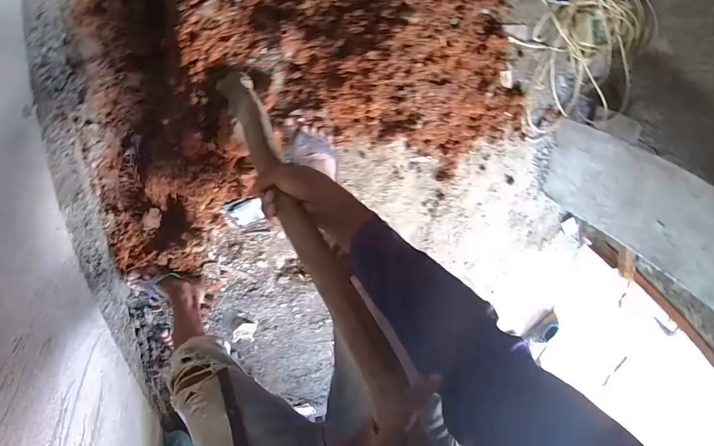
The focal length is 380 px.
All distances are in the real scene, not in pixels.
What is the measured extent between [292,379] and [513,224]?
42.18 inches

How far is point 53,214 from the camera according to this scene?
59.9 cm

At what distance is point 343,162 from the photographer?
991mm

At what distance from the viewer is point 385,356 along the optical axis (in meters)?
0.298

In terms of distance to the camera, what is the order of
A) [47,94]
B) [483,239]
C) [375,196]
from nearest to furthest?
[47,94] → [375,196] → [483,239]

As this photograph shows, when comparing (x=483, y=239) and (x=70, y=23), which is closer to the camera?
(x=70, y=23)

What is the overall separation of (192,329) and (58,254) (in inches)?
15.05

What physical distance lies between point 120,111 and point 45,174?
15.35 inches

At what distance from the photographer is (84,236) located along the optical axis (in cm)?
78.5

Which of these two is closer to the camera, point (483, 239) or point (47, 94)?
point (47, 94)

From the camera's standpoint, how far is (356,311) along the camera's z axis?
1.075 ft

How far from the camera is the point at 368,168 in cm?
103.4

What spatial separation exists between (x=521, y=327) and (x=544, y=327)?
0.145m

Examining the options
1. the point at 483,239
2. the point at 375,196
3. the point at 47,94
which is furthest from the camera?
the point at 483,239

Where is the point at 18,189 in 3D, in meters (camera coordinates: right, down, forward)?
(-0.602, -0.054, 0.465)

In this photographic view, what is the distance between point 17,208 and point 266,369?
3.673 ft

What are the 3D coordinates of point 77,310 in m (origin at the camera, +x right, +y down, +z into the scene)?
(-0.644, 0.220, 0.684)

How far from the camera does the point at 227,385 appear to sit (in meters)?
0.579

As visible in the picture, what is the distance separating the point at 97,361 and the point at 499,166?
4.441 feet

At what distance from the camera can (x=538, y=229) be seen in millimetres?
1450

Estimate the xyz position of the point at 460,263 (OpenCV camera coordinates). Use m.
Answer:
(0.396, 0.154, 1.376)

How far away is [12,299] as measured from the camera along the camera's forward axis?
0.426 metres
